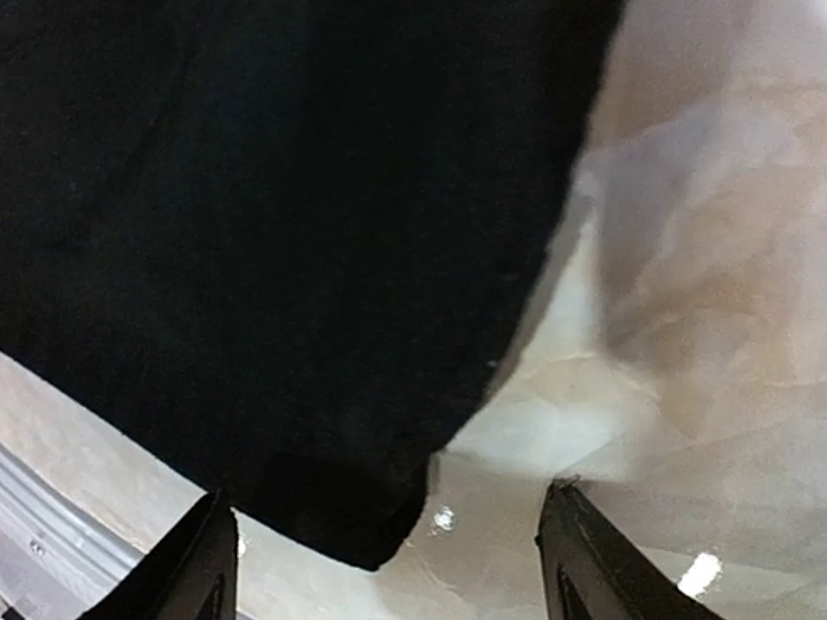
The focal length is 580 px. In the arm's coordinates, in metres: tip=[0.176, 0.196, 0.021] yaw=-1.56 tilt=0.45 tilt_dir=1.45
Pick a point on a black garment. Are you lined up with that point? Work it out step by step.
Black garment: at (217, 103)
Where the gripper would land: (416, 477)
Gap right in the image: about -0.034 m
Gap up in the image: about 0.069 m
Image right, in the arm's axes = (cos(yaw), sin(yaw)) = (cos(-1.56), sin(-1.56)) = (0.011, -1.000)
Image up, in the arm's axes = (-sin(yaw), cos(yaw)) = (1.000, 0.011)
Move = gap right * image right + gap up * image up = -0.034 * (0.011, -1.000) + 0.069 * (1.000, 0.011) = (0.069, 0.035) m
New position = tip + move = (0.176, 0.196) + (0.069, 0.035) = (0.245, 0.231) m
Length of the move = sqrt(0.069^2 + 0.035^2) = 0.077 m
Lined up (within 0.02 m)? 0.077 >= 0.02, so no
